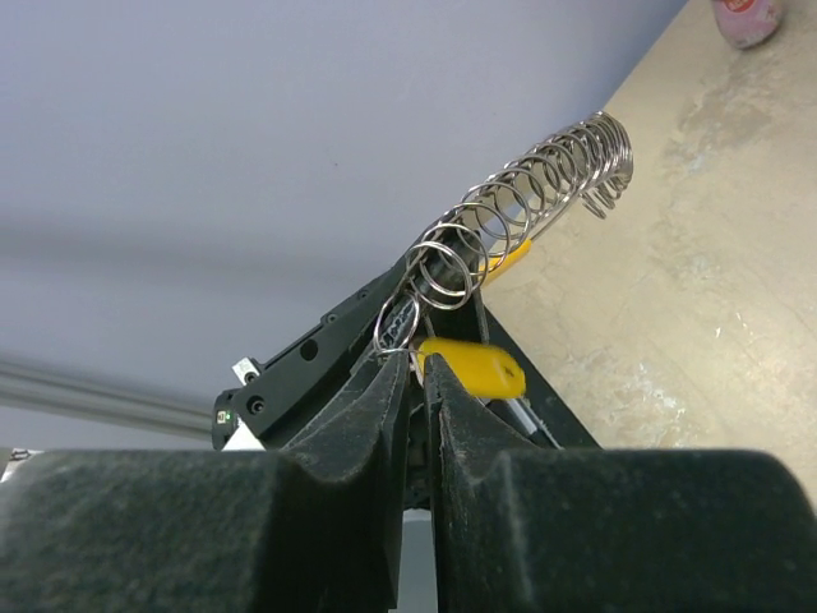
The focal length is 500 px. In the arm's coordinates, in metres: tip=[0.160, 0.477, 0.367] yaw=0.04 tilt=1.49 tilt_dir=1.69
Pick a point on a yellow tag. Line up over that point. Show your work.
Yellow tag: at (487, 369)
Spot straight below the gripper: (767, 516)
Offset right in the image ~ -0.008 m
Offset up in the image ~ 0.017 m
Image right, in the arm's axes = (cos(yaw), sin(yaw)) = (cos(0.04), sin(0.04)) = (0.999, 0.040)
Image up, in the arm's axes = (-sin(yaw), cos(yaw)) = (-0.040, 0.999)
Move = offset right * image right + offset up * image up = -0.008 * (0.999, 0.040) + 0.017 * (-0.040, 0.999) = (-0.009, 0.017) m
Goal = tip + move = (0.160, 0.477) + (-0.009, 0.017) = (0.151, 0.494) m
Distance to move = sqrt((-0.009)**2 + 0.017**2) = 0.019 m
Already lined up (within 0.02 m)? 0.019 < 0.02, so yes
